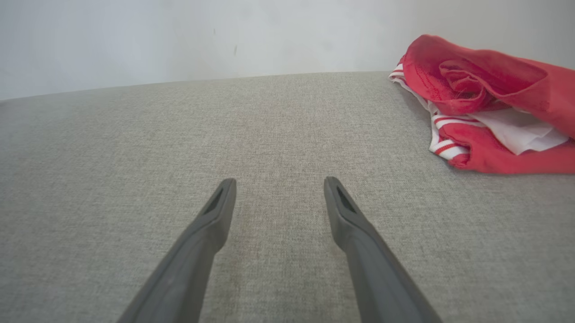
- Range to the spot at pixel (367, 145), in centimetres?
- Around 16.4 centimetres.
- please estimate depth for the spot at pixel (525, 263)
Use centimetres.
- Around 9.9 centimetres.
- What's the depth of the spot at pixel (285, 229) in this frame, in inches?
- Around 4.7 inches.
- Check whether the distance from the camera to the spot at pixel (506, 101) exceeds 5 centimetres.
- Yes.
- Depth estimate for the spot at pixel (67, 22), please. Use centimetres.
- Around 40.4 centimetres.
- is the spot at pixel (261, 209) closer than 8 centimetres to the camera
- No.
